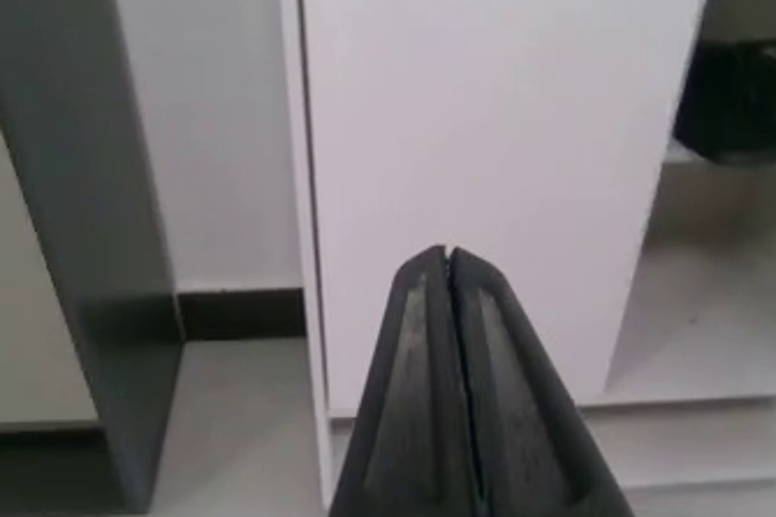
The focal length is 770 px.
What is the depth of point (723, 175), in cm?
78.1
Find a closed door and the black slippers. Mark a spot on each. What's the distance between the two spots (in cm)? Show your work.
Closed door: pixel (506, 112), depth ≈ 45.9 cm
Black slippers: pixel (774, 100), depth ≈ 57.8 cm
Difference across the image ≈ 22.7 cm
Depth difference = 57.8 - 45.9 = 11.9 cm
Straight-line distance = sqrt(difference across the image^2 + depth difference^2) = sqrt(22.7^2 + 11.9^2) = 25.6 cm
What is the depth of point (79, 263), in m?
0.541
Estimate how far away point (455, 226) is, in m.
0.508
